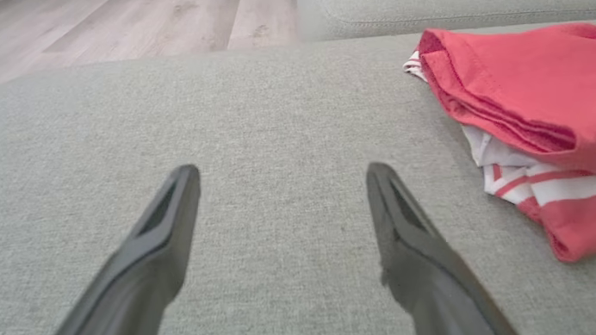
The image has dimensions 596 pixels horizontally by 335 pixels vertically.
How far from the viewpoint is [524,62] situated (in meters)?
0.23

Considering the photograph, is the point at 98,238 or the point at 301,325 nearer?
the point at 301,325

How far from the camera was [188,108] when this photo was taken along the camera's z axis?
0.30 m

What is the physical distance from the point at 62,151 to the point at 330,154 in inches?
6.95

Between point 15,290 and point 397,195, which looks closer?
point 397,195

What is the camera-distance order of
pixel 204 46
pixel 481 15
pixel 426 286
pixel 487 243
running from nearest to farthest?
pixel 426 286 → pixel 487 243 → pixel 481 15 → pixel 204 46

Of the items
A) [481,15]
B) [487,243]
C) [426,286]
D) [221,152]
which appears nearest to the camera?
[426,286]

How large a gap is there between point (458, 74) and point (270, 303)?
16.6 cm

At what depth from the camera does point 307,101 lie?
0.30 metres

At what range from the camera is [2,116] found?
1.080ft

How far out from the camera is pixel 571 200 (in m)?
0.18

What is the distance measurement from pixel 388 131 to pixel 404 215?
16.8cm

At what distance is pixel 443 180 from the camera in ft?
0.72

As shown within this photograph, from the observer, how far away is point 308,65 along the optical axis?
1.163 ft

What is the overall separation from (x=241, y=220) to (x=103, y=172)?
0.324 ft

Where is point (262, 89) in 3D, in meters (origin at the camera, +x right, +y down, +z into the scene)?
(-0.027, -0.059, 0.317)

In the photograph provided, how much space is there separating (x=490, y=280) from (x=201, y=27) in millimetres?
1675

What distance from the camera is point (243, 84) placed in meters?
0.33

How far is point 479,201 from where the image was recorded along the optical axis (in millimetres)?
207

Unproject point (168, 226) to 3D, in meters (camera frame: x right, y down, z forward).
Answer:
(-0.025, 0.011, 0.082)

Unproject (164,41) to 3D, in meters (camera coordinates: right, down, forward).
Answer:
(-0.504, -0.477, 1.547)

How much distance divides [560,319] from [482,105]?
108 millimetres

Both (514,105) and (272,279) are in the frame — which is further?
(514,105)
